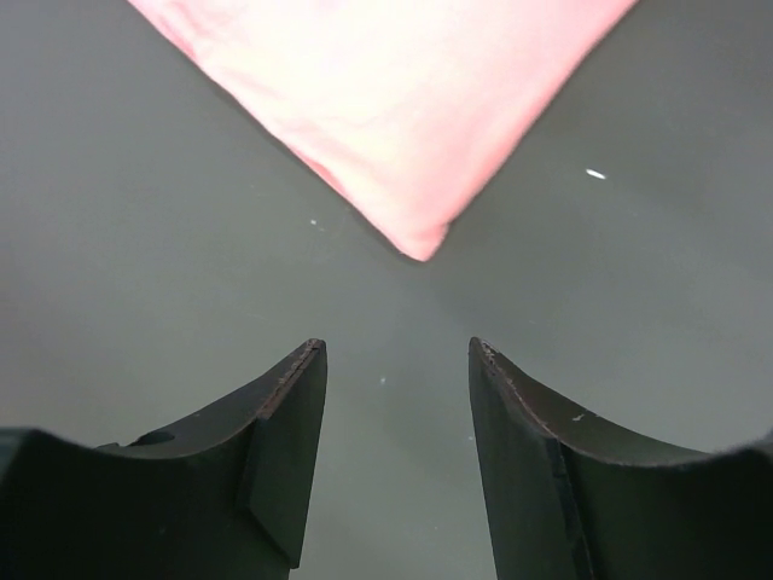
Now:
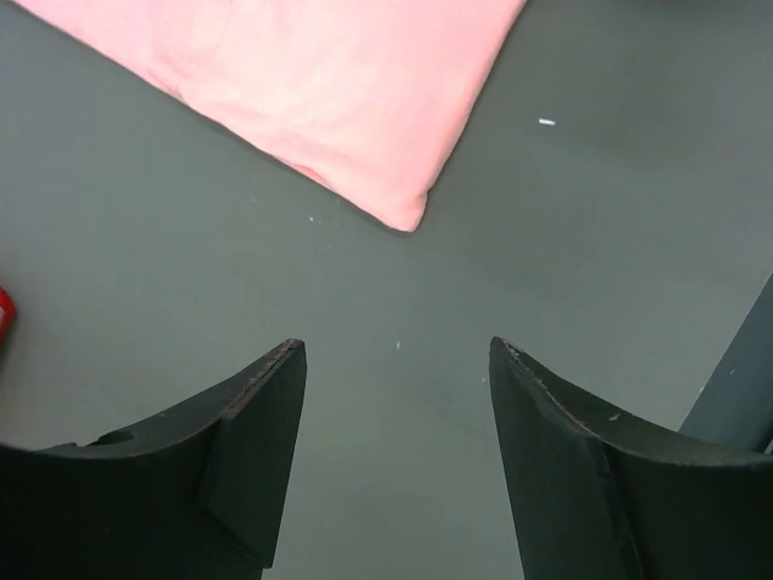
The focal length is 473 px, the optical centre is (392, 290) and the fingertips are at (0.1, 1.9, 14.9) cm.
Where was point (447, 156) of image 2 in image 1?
[480, 189]
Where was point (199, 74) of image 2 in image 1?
[217, 34]
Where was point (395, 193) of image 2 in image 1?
[414, 217]
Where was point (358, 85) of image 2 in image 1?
[396, 87]
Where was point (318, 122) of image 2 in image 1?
[343, 118]
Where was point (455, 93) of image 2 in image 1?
[506, 121]
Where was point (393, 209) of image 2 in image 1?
[408, 233]
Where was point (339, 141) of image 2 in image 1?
[363, 145]
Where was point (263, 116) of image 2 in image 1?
[281, 97]
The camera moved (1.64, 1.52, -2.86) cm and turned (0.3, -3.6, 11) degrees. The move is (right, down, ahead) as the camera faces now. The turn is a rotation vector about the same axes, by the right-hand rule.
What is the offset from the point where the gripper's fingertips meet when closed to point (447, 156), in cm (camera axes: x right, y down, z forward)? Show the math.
In image 1: (480, 189)
Lens distortion: small
Corrected for the turn = (480, 189) rotated by (-0.3, 3.6, -11) degrees = (490, 172)
Disparity in x = 490 - 447 = 43 px
Pixels from centre = 490 - 392 = 98 px
Depth = (focal length * move right - pixels from centre * move ahead) / disparity = (473 * 1.64 - 98 * (-2.86)) / 43 = (775.72 - (-280.28)) / 43 = 1056 / 43 = 24.6 cm
Right of the camera = (x - centre x) * depth / focal length = (447 - 392) * 24.6 / 473 = 2.9 cm
Down from the camera = (y - centre y) * depth / focal length = (156 - 290) * 24.6 / 473 = -7.0 cm
Offset = (right, down, depth) - fingertips = (2.9, -7.0, 24.6) - (0.1, 1.9, 14.9) = (2.8, -8.9, 9.7) cm
Between the fingers? no
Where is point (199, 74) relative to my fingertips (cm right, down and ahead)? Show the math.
In image 1: (217, 34)
Lens distortion: small
Corrected for the turn = (217, 34) rotated by (-0.3, 3.6, -11) degrees = (207, 77)
Disparity in x = 207 - 199 = 8 px, too small to triangulate
Depth by eye ≈ 30.0 cm
Right of the camera ≈ -12.4 cm
Down from the camera ≈ -13.9 cm
Offset = (right, down, depth) - fingertips = (-12.4, -13.9, 30.0) - (0.1, 1.9, 14.9) = (-12.5, -15.8, 15.1) cm
Between the fingers? no
